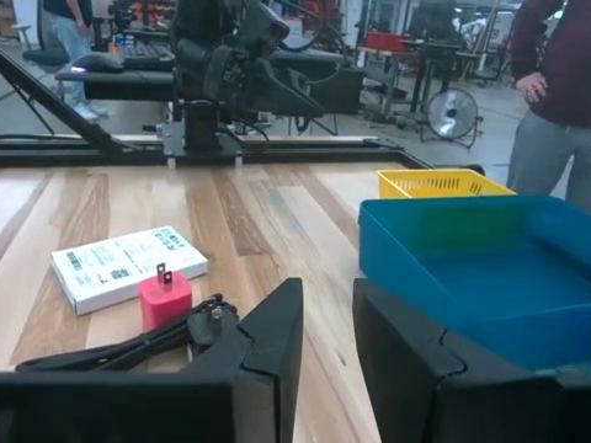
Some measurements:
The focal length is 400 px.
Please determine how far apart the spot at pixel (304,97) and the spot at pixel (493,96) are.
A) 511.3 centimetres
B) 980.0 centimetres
A
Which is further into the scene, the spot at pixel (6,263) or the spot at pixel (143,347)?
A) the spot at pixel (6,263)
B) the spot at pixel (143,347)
A
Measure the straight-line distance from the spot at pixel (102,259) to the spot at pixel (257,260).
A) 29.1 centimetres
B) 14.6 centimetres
B
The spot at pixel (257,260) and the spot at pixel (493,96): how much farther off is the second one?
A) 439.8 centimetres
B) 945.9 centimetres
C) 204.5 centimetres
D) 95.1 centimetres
A
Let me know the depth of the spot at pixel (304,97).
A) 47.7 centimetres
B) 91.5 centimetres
A
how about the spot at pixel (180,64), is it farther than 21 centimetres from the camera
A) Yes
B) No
A
